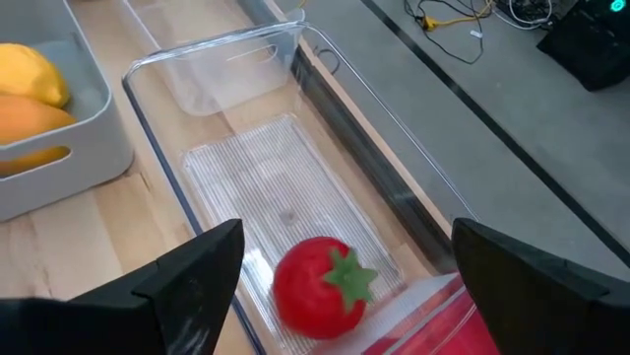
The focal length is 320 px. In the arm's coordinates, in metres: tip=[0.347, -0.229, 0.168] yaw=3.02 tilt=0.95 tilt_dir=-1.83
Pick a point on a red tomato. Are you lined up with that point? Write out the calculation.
Red tomato: at (315, 287)
Where the gripper would land if lowered vertically: (301, 301)
Error right in the image ≈ 0.008 m
Error up in the image ≈ 0.007 m
Image right, in the arm's axes = (cos(yaw), sin(yaw)) = (cos(3.02), sin(3.02)) = (-0.993, 0.121)
Image up, in the arm's axes = (-sin(yaw), cos(yaw)) = (-0.121, -0.993)
Move = error right * image right + error up * image up = 0.008 * (-0.993, 0.121) + 0.007 * (-0.121, -0.993) = (-0.009, -0.006) m
Goal = tip + move = (0.347, -0.229) + (-0.009, -0.006) = (0.338, -0.235) m
Distance to move = sqrt((-0.009)^2 + (-0.006)^2) = 0.011 m
Lined up (within 0.02 m)? 0.011 < 0.02, so yes
